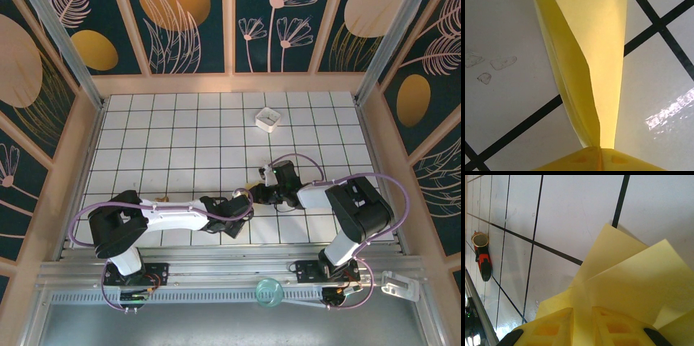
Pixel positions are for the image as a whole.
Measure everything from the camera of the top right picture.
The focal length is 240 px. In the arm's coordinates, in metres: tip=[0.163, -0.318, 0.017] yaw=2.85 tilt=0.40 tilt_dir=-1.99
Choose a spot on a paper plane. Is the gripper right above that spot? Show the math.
Paper plane: pixel (584, 20)
Going straight down, the gripper lands at: (596, 149)
Error right in the picture: about -0.005 m
Error up in the picture: about 0.056 m
Picture right, in the arm's axes = (cos(yaw), sin(yaw)) = (cos(2.85), sin(2.85)) = (-0.958, 0.287)
Picture up, in the arm's axes = (-sin(yaw), cos(yaw)) = (-0.287, -0.958)
Move = error right * picture right + error up * picture up = -0.005 * (-0.958, 0.287) + 0.056 * (-0.287, -0.958) = (-0.011, -0.055) m
Target = tip + move = (0.163, -0.318) + (-0.011, -0.055) = (0.152, -0.373) m
Distance to move = sqrt((-0.011)^2 + (-0.055)^2) = 0.056 m
Lined up (within 0.02 m)? 0.056 >= 0.02, so no
